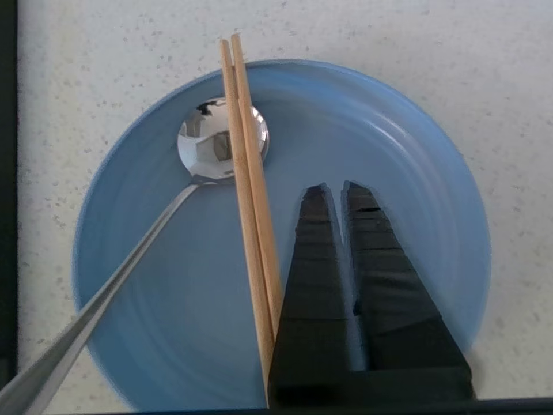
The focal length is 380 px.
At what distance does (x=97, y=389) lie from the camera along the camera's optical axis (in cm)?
20.1

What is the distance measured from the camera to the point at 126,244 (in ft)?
0.722

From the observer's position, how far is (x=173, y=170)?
234 mm

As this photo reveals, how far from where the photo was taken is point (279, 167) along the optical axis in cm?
23.0

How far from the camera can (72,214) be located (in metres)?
0.238

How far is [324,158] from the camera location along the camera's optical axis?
23.0 cm

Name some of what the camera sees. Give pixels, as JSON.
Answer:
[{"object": "spoon", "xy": [216, 144]}, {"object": "blue plate", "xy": [400, 173]}]

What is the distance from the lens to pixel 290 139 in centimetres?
23.5

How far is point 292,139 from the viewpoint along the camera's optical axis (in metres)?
0.235

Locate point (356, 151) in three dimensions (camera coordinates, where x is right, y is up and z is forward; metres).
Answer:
(0.050, 0.034, 0.227)
